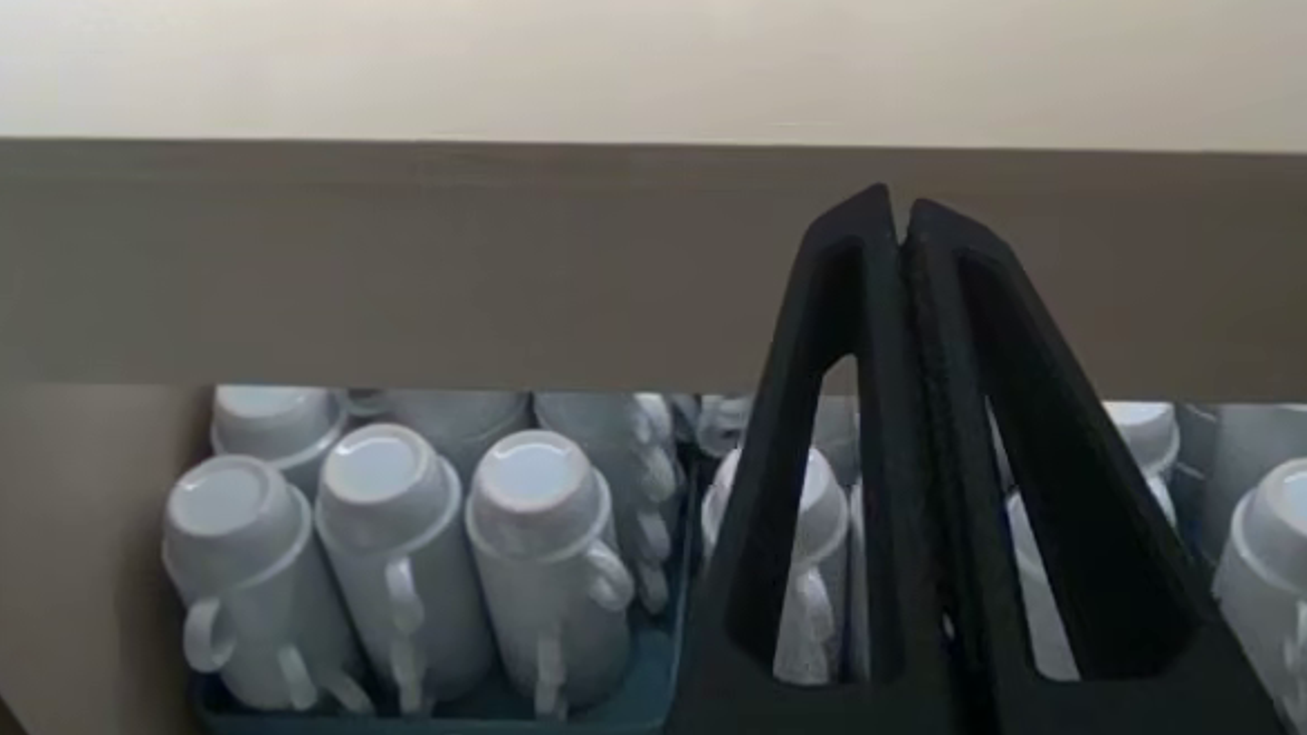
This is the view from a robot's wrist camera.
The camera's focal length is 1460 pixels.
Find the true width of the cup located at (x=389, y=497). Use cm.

6.6 cm

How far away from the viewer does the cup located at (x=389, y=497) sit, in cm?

72.5 cm

